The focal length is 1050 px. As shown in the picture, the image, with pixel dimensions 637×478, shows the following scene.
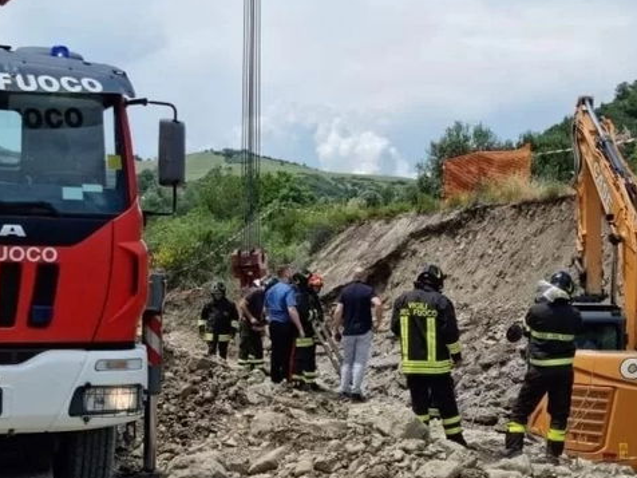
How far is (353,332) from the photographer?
1308 cm

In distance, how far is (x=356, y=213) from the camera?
2691cm

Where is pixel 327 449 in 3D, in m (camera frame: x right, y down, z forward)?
(0.06, 1.50, 7.52)

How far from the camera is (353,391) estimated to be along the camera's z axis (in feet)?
43.4

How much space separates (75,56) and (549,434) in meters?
5.23

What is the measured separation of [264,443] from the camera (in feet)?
26.9

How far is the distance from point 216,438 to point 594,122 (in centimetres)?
596

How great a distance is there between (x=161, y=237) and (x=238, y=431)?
27666mm

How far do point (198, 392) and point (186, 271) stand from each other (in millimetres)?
23416

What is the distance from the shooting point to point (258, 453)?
7.92 meters

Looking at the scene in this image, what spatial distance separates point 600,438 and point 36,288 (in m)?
5.67

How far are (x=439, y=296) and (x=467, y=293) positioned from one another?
981 cm

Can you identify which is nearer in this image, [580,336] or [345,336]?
[580,336]

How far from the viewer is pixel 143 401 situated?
6283mm

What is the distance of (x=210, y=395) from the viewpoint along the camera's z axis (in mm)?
10429

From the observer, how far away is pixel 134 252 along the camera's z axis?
235 inches

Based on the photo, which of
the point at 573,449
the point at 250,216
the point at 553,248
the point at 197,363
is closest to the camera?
the point at 573,449

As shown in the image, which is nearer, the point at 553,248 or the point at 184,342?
the point at 553,248

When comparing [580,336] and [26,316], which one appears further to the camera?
[580,336]

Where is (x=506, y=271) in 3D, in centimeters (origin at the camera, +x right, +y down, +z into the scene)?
(336, 57, 1881)

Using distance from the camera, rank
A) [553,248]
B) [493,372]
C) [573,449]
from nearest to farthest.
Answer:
1. [573,449]
2. [493,372]
3. [553,248]

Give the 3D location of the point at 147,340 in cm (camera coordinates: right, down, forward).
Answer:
(-112, 67, 690)

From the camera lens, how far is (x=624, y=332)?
10.5m
